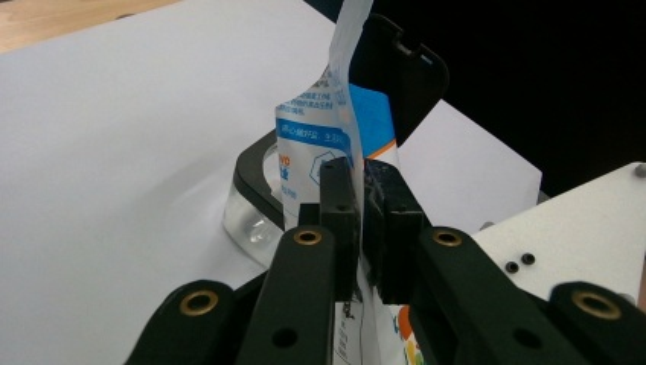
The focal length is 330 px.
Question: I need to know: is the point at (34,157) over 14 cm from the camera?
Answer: Yes

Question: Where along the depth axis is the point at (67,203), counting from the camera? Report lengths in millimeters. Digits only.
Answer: 230

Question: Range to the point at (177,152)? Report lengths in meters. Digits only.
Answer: 0.282

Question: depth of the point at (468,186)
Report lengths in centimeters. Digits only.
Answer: 39.2

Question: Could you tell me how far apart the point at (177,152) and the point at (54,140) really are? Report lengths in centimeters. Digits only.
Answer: 8.7

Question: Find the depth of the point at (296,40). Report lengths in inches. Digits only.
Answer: 17.2

